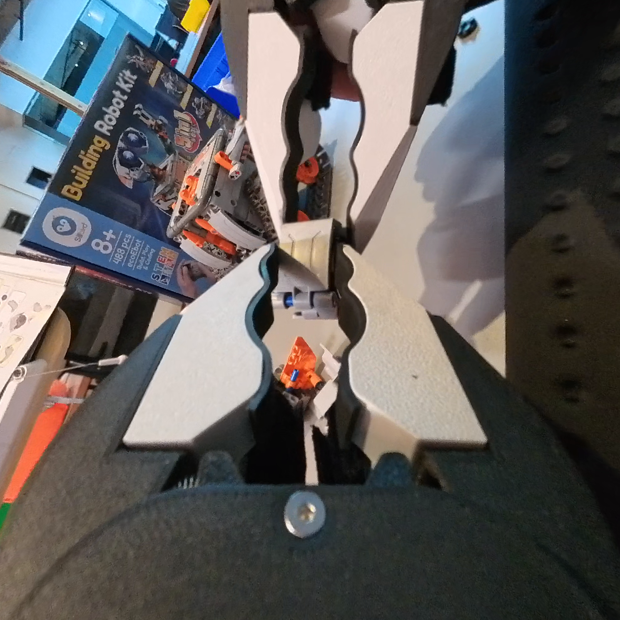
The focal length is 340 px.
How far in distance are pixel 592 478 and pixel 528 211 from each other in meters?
0.116

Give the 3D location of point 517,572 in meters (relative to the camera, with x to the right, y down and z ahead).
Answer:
(0.027, 0.033, 0.047)

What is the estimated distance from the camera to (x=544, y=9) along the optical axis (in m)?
0.187

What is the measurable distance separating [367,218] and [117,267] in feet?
1.196

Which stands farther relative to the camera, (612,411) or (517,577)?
(612,411)

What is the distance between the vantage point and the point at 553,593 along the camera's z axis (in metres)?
0.046

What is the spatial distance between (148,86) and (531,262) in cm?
51.4

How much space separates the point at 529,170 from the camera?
169mm

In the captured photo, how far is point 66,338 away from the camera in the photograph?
367 millimetres

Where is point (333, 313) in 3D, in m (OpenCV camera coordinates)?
(0.010, 0.000, 0.151)

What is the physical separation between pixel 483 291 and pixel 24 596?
208mm

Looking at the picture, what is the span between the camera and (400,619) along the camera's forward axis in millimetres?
44

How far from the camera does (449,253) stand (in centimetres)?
21.8

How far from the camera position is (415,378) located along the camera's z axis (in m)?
0.077

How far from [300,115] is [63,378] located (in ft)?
6.625

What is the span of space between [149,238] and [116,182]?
77 millimetres

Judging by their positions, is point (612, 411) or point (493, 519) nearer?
point (493, 519)

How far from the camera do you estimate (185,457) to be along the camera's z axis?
64 mm

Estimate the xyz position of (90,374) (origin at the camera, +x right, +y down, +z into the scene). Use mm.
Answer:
(-956, 263, 1487)

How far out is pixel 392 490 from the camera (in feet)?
0.180
